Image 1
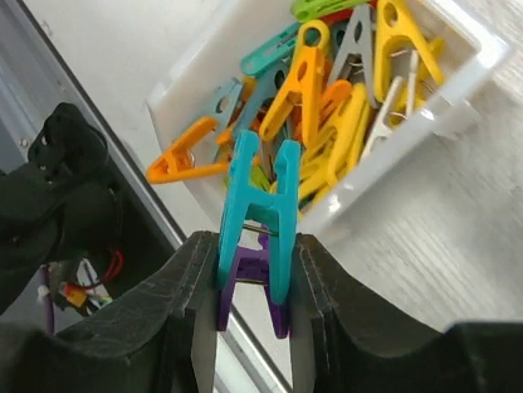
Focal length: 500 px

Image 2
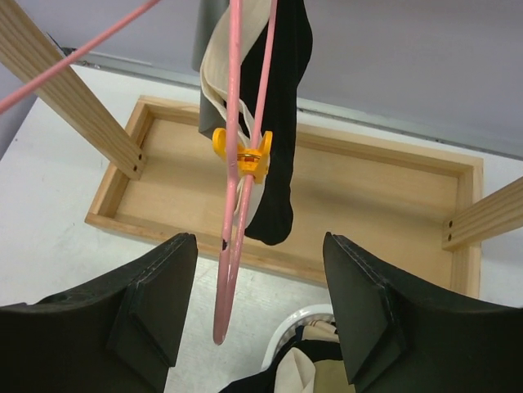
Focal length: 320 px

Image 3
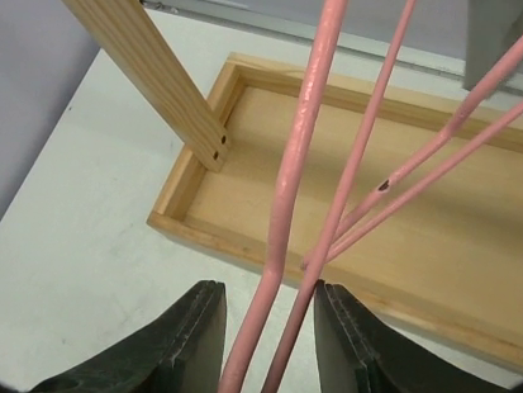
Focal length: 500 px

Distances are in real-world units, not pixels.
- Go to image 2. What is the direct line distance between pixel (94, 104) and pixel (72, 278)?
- About 0.281 metres.
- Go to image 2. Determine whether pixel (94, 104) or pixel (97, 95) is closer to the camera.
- Pixel (94, 104).
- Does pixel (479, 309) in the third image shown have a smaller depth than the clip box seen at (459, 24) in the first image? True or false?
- False.
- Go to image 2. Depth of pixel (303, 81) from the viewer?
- About 0.577 metres.
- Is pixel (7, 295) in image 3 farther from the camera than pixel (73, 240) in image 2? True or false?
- True.
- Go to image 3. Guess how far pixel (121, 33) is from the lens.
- About 0.406 metres.
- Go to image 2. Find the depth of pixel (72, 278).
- About 0.507 metres.
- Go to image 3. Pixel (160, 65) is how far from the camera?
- About 0.461 metres.
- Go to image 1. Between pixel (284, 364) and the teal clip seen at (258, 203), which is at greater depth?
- Pixel (284, 364).
